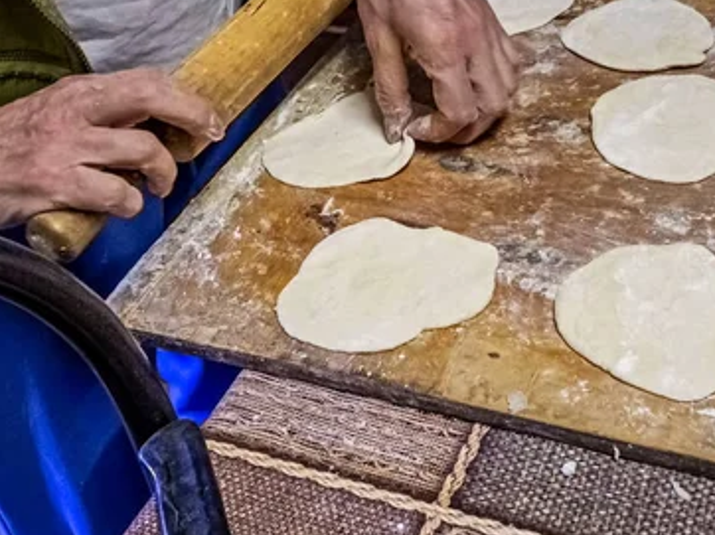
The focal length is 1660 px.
camera-to-rolling pin handle seen at [64, 233] distance:
36.3 inches
the wooden rolling pin seen at [232, 70] range from camera:
41.3 inches
lens-to-round dough disc seen at [386, 287] distance:
39.6 inches
distance camera to the spot at pixel [224, 301]:
39.5 inches
camera range to the spot at pixel [200, 301]:
39.5 inches
straight-line distance the rolling pin handle seen at [64, 233] to the wooden rolling pin seen at [232, 70]:
6.9 inches
